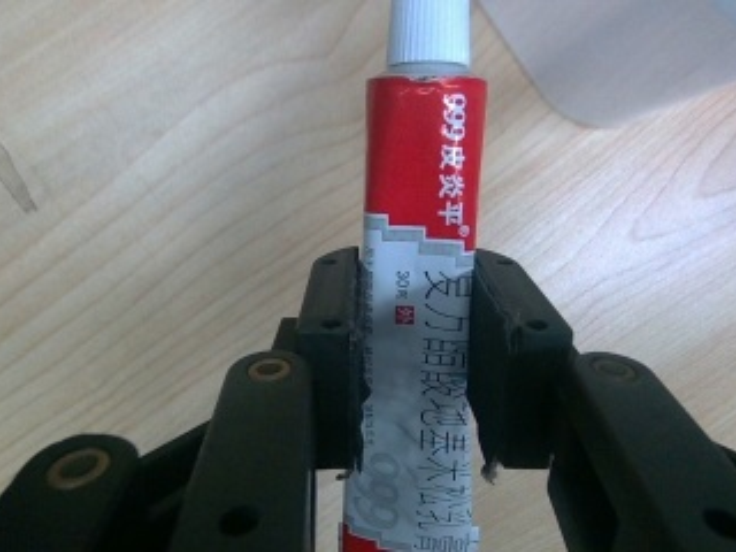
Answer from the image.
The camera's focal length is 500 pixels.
As seen in the photo, which lies farther from the camera: the surface at (1,150) or the surface at (435,33)? -> the surface at (1,150)
Is it more than 31cm from the camera to the surface at (608,330)? -> nope
Where along the depth axis is the surface at (132,118), counting from the camera? -> 18.1cm
Report the depth value at the surface at (332,463). -> 8.4cm
How far back from the lens is the surface at (426,435)? -> 9.6cm
Could you tell me how far apart the surface at (435,33) and the surface at (346,339) really are? -> 5.4cm
